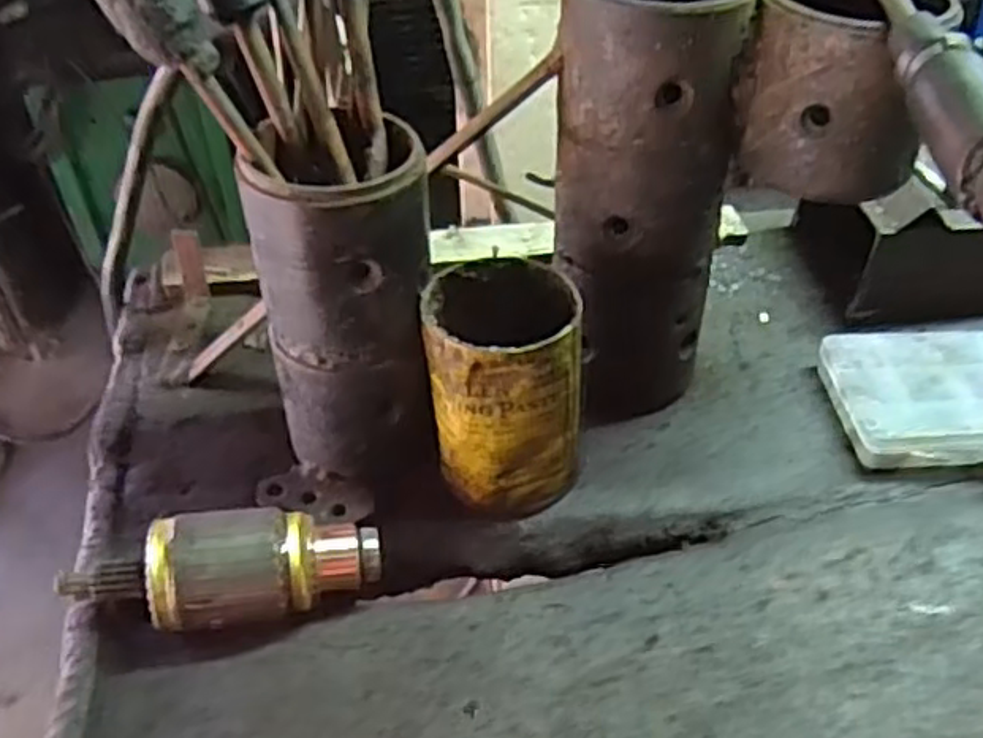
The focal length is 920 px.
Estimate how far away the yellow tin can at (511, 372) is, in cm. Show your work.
Opposite edges: (503, 258), (503, 518)
Physical size ≈ 13.3 cm
Size in pixels = 518 − 258 = 260 px
Distance = focal length × physical size / size in pixels = 920 × 13.3 / 260 = 47.1 cm
